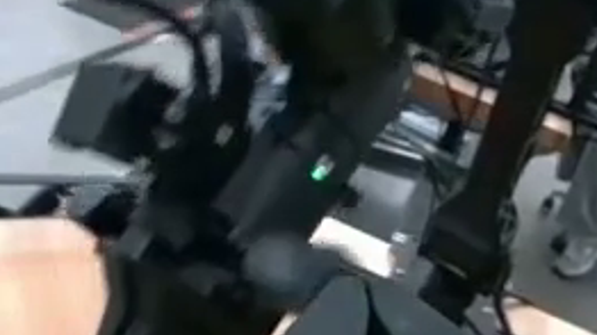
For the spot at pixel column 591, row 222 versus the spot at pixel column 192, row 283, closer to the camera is the spot at pixel column 192, row 283.
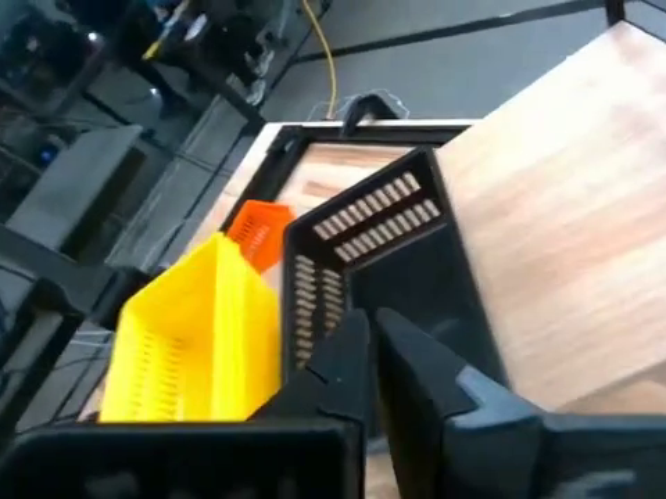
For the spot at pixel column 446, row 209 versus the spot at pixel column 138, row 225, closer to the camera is the spot at pixel column 446, row 209.
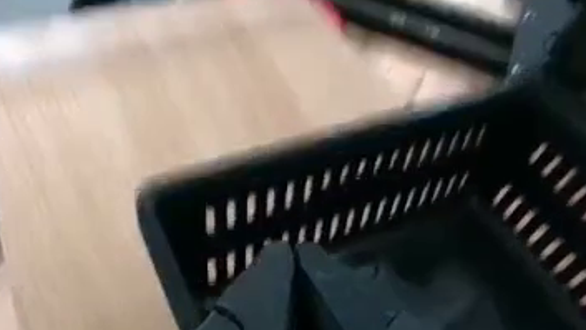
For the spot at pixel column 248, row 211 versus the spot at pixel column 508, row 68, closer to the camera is the spot at pixel column 248, row 211.
